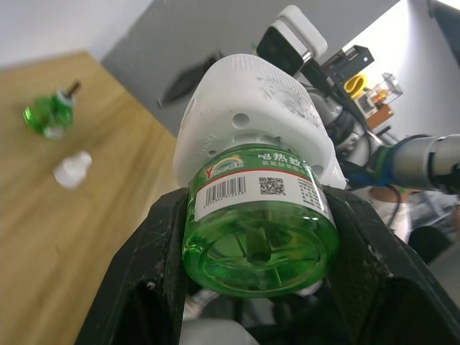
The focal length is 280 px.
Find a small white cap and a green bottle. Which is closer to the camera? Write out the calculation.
Small white cap: at (70, 172), depth ≈ 32.3 cm
Green bottle: at (261, 238), depth ≈ 6.8 cm
Depths: 6.8 < 32.3
Closer to the camera: green bottle
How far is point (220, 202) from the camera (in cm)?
6.6
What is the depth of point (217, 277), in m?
0.08
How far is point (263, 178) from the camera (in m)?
0.07
